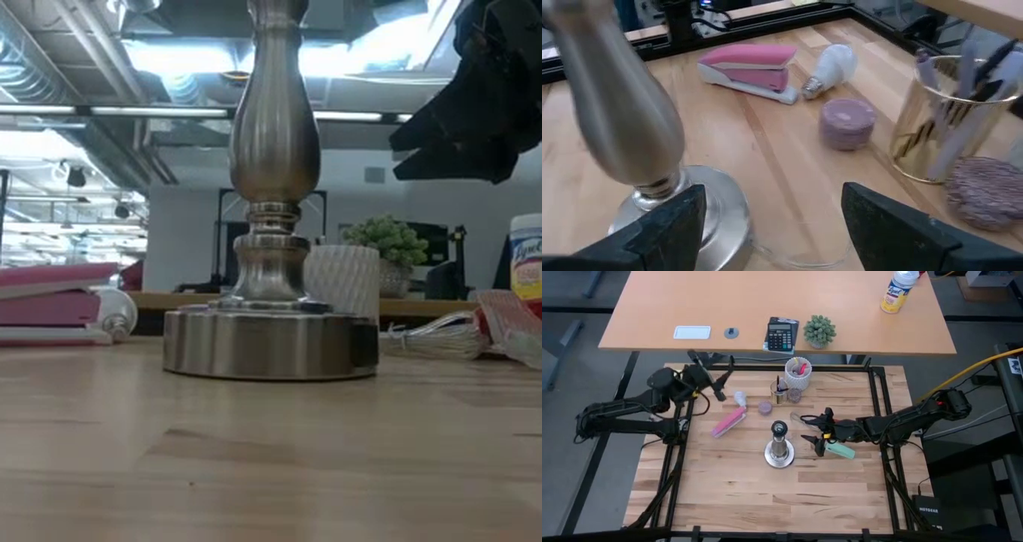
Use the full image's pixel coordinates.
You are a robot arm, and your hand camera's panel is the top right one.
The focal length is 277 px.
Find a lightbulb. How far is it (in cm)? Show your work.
Location: (831, 63)
Opposite edges: (808, 78), (854, 54)
Size in the image = √((854 - 808)² + (78 - 54)²) = 52 px
Real size ≈ 7.3 cm
Depth = focal length × real size / size in the image = 277 × 7.3 / 52 = 38.9 cm
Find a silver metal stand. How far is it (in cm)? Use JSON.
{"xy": [639, 146], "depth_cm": 15.6}
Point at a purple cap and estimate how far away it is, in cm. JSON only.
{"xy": [846, 120], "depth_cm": 30.7}
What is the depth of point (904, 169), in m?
0.296
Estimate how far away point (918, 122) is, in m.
0.267
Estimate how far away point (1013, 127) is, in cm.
32.9
